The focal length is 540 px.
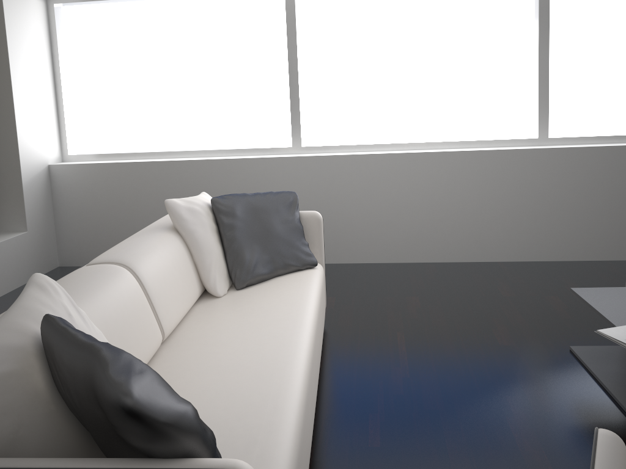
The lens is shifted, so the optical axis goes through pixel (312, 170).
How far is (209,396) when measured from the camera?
5.42 ft

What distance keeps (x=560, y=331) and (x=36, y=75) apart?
13.7 ft

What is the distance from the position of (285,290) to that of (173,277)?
0.55 meters

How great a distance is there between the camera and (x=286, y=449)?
1.39 m

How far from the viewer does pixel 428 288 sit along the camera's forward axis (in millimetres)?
3629

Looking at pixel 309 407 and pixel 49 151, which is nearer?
pixel 309 407

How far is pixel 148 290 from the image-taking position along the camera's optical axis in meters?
2.06

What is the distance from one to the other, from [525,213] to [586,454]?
240cm

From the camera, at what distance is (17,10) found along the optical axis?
4132mm

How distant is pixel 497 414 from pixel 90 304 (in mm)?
1603

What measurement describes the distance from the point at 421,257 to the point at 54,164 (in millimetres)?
3087

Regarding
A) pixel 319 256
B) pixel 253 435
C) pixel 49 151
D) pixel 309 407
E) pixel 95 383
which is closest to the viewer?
pixel 95 383

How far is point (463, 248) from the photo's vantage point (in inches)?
164

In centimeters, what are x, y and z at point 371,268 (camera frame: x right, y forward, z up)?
(45, 413, -76)

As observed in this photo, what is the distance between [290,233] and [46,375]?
5.79ft

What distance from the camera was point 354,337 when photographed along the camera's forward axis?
291cm

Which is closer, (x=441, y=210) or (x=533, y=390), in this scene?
(x=533, y=390)

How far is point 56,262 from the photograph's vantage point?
453 cm

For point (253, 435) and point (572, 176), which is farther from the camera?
point (572, 176)

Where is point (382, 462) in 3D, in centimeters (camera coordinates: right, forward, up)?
(25, 189, -103)

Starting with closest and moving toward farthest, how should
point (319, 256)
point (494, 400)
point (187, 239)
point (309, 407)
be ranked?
point (309, 407) → point (494, 400) → point (187, 239) → point (319, 256)

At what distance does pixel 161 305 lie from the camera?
2.10m

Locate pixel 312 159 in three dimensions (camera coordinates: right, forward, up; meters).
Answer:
(-0.01, 4.22, 0.09)
